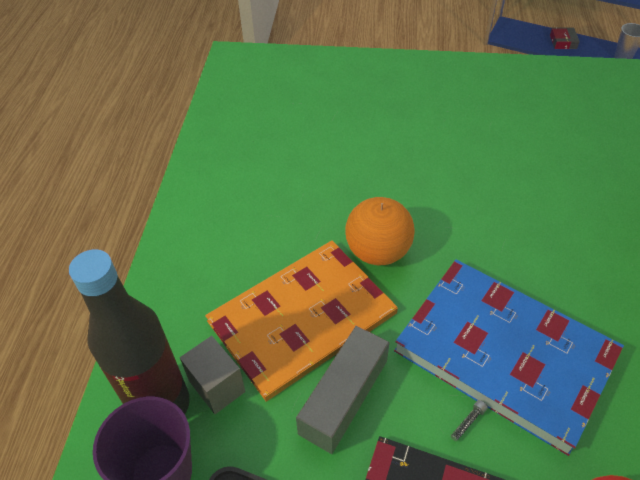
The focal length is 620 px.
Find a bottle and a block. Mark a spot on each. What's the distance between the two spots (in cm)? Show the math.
Bottle: at (126, 335), depth ~ 49.3 cm
Block: at (213, 374), depth ~ 59.4 cm
Offset in the image plane ~ 7.4 cm
Depth offset = 59.4 - 49.3 = 10.1 cm
Total distance = sqrt(offset in the image plane**2 + depth offset**2) = sqrt(7.4**2 + 10.1**2) = 12.5 cm
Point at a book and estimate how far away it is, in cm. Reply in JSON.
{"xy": [299, 318], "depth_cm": 67.6}
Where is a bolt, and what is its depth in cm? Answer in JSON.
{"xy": [469, 419], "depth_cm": 60.3}
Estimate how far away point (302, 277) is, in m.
0.711
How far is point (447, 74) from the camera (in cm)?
96.3
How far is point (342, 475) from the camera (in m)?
0.581
